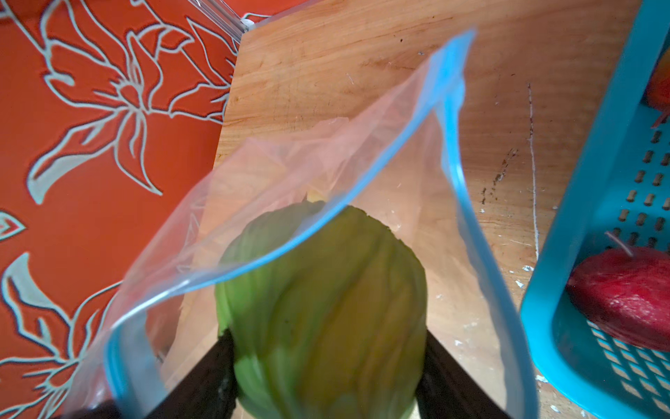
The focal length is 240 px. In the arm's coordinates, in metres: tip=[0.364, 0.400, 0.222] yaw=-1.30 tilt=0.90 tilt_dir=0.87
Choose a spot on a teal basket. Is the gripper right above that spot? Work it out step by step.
Teal basket: at (587, 377)
Spot straight below the gripper: (324, 336)
Gap right in the image ≈ 0.090 m
Gap up in the image ≈ -0.027 m
Image right, in the arm's axes = (cos(yaw), sin(yaw)) = (cos(-1.30), sin(-1.30)) = (0.267, -0.964)
Image up, in the arm's axes = (-sin(yaw), cos(yaw)) = (0.964, 0.267)
Move = gap right × image right + gap up × image up = 0.090 × (0.267, -0.964) + (-0.027) × (0.964, 0.267) = (-0.002, -0.094) m
Target = tip + move = (0.364, 0.400) + (-0.002, -0.094) = (0.362, 0.306) m
Distance to move = √((-0.002)² + (-0.094)²) = 0.094 m
Lined up (within 0.02 m)? 0.094 ≥ 0.02, so no
